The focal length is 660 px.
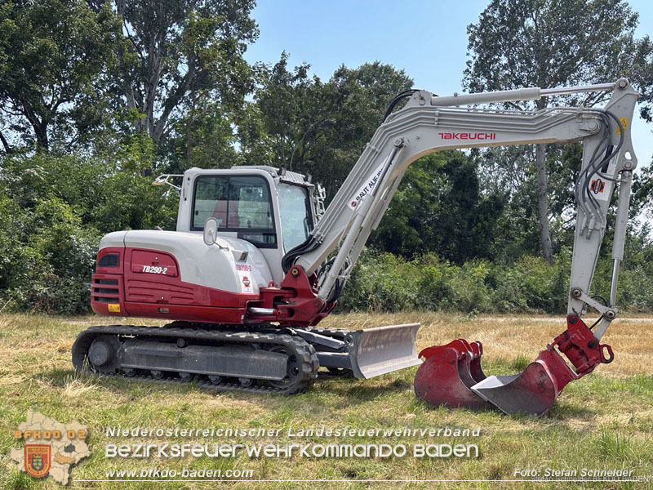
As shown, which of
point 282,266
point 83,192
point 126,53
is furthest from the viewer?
point 126,53

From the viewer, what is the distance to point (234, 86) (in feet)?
89.0

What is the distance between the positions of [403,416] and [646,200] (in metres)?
28.0

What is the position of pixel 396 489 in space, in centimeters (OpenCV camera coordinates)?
(49, 171, 461)

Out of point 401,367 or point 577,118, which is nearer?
point 577,118

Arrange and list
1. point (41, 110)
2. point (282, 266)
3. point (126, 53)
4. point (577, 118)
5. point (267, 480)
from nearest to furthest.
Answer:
point (267, 480) < point (577, 118) < point (282, 266) < point (41, 110) < point (126, 53)

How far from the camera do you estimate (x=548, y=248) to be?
102 ft

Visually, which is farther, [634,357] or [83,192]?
[83,192]

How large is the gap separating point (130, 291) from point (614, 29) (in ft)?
97.6

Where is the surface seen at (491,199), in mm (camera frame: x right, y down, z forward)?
(8427, -2310, 33594)

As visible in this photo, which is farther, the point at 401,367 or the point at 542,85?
the point at 542,85

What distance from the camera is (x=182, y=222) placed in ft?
29.7

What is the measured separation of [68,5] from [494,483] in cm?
2471

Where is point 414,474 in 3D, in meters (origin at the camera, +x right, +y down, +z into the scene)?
(0.65, 1.70, 4.89)

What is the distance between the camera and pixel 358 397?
25.3 feet

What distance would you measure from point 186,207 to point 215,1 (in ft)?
87.7

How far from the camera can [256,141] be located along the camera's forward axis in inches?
1185

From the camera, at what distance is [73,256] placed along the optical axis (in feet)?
54.1

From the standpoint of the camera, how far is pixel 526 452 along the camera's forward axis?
17.0 ft

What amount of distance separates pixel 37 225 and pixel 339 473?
14774mm

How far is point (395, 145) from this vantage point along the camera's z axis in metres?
8.02

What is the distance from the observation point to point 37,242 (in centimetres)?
1641

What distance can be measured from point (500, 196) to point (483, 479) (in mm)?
30404
